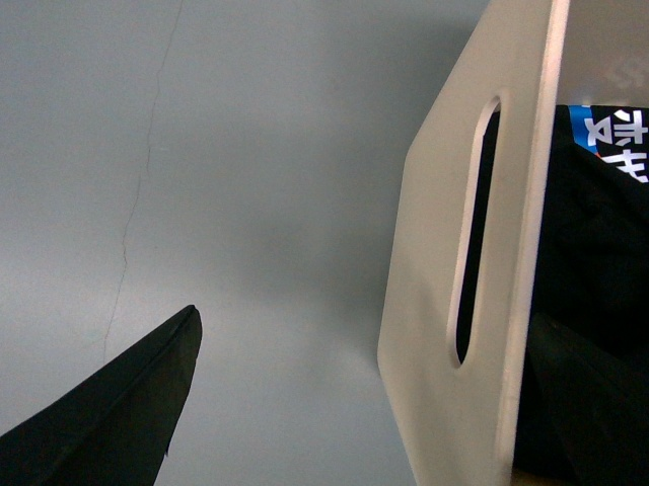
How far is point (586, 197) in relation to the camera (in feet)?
0.885

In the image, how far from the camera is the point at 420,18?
321mm

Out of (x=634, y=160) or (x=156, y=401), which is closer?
(x=156, y=401)

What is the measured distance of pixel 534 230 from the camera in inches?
3.59

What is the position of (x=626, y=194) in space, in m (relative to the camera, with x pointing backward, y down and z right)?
(-0.262, -0.036, 0.198)

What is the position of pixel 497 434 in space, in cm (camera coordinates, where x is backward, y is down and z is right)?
(-8.6, 4.0, 3.7)

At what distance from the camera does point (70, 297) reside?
0.290 meters

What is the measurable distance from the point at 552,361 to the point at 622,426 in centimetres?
2.1

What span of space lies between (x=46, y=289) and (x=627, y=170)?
0.428m

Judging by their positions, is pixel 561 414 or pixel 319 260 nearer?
pixel 561 414

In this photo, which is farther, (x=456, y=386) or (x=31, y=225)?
(x=31, y=225)

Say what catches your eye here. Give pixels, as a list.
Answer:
- beige hamper (431, 263)

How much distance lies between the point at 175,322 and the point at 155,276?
0.727ft

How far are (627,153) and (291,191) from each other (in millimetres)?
241

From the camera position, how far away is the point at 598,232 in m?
0.268

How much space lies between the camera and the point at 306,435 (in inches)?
11.34

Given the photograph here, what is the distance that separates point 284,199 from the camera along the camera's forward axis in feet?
0.994

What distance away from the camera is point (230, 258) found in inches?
11.71
